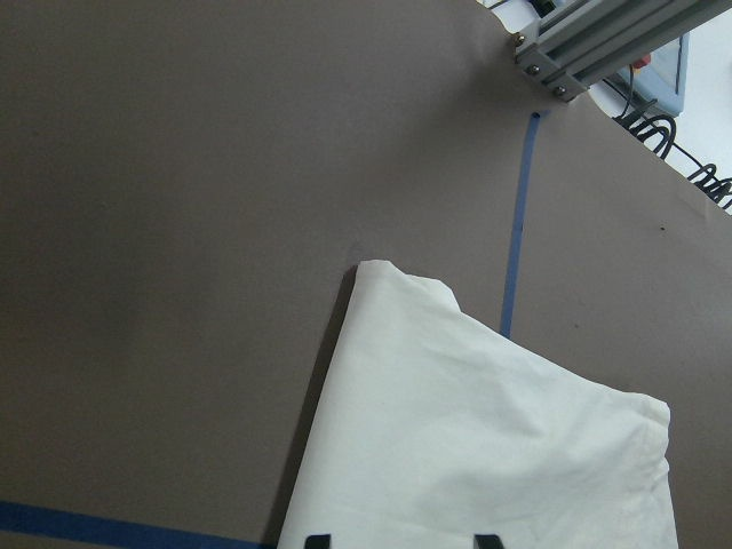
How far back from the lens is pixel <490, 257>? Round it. Estimated at 37 cm.
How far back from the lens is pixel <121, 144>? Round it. Estimated at 25 cm.
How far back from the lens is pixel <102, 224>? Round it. Estimated at 24 cm.
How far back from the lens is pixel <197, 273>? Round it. Estimated at 26 cm.
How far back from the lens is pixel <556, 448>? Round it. Estimated at 37 cm.
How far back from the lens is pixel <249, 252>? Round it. Estimated at 28 cm.
